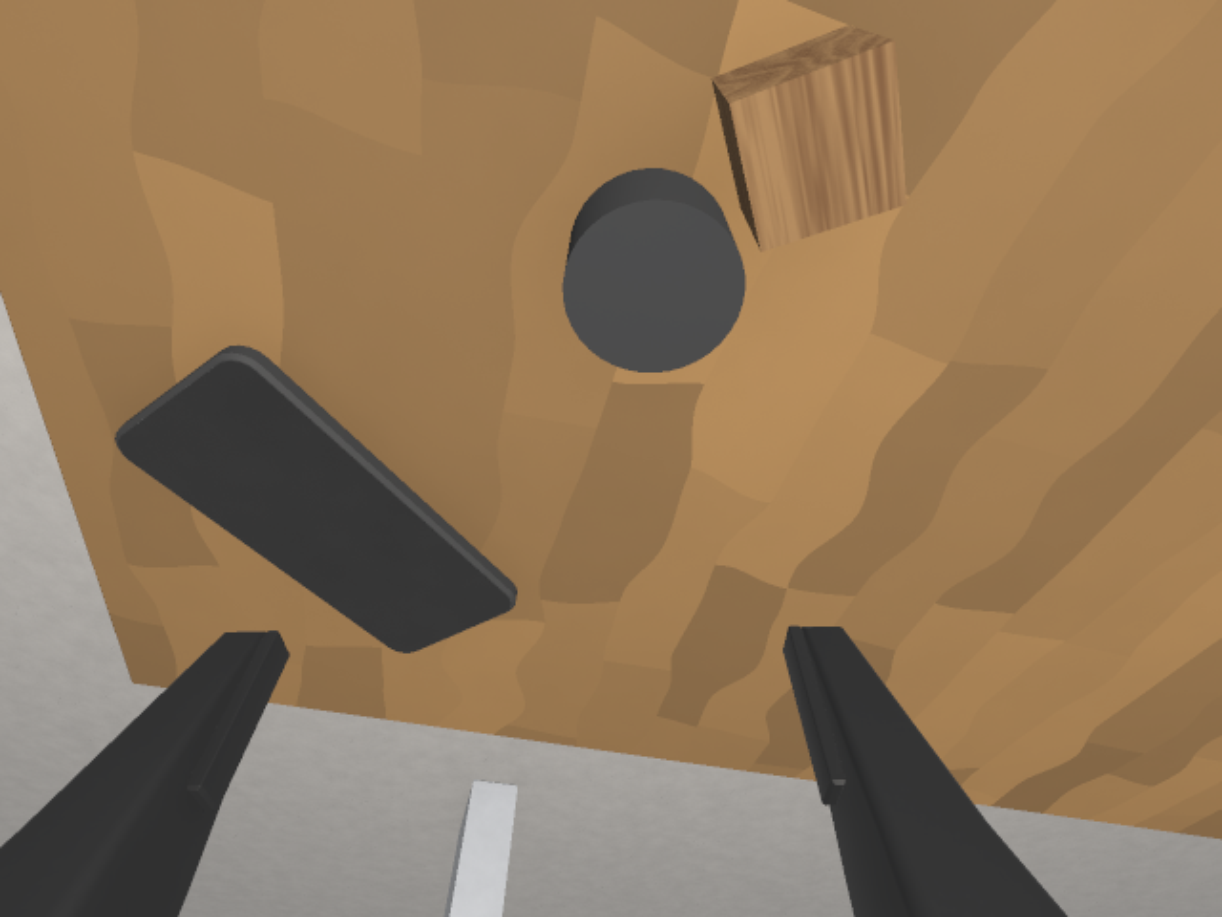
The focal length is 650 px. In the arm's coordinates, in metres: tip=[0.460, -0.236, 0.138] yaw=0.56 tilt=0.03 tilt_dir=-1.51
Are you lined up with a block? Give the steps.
Block: pixel (814, 134)
Spot straight below the gripper: (574, 314)
Offset right in the image ≈ 0.056 m
Offset up in the image ≈ 0.058 m
Image right, in the arm's axes = (cos(yaw), sin(yaw)) = (cos(0.56), sin(0.56)) = (0.847, 0.531)
Image up, in the arm's axes = (-sin(yaw), cos(yaw)) = (-0.531, 0.847)
Move = offset right * image right + offset up * image up = 0.056 * (0.847, 0.531) + 0.058 * (-0.531, 0.847) = (0.017, 0.079) m
Target = tip + move = (0.460, -0.236) + (0.017, 0.079) = (0.477, -0.157) m
Length of the move = sqrt(0.017^2 + 0.079^2) = 0.081 m
Lined up (within 0.02 m)? 0.081 >= 0.02, so no
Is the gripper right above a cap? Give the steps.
Cap: pixel (652, 272)
Spot straight below the gripper: (574, 314)
Offset right in the image ≈ 0.022 m
Offset up in the image ≈ 0.025 m
Image right, in the arm's axes = (cos(yaw), sin(yaw)) = (cos(0.56), sin(0.56)) = (0.847, 0.531)
Image up, in the arm's axes = (-sin(yaw), cos(yaw)) = (-0.531, 0.847)
Move = offset right * image right + offset up * image up = 0.022 * (0.847, 0.531) + 0.025 * (-0.531, 0.847) = (0.005, 0.033) m
Target = tip + move = (0.460, -0.236) + (0.005, 0.033) = (0.465, -0.203) m
Length of the move = sqrt(0.005^2 + 0.033^2) = 0.033 m
Lined up (within 0.02 m)? 0.033 >= 0.02, so no
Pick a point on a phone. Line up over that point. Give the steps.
Phone: pixel (314, 501)
Spot straight below the gripper: (574, 314)
Offset right in the image ≈ -0.100 m
Offset up in the image ≈ -0.071 m
Image right, in the arm's axes = (cos(yaw), sin(yaw)) = (cos(0.56), sin(0.56)) = (0.847, 0.531)
Image up, in the arm's axes = (-sin(yaw), cos(yaw)) = (-0.531, 0.847)
Move = offset right * image right + offset up * image up = -0.100 * (0.847, 0.531) + (-0.071) * (-0.531, 0.847) = (-0.047, -0.113) m
Target = tip + move = (0.460, -0.236) + (-0.047, -0.113) = (0.413, -0.349) m
Length of the move = sqrt((-0.047)^2 + (-0.113)^2) = 0.122 m
Lined up before the move (within 0.02 m)? 0.122 >= 0.02, so no
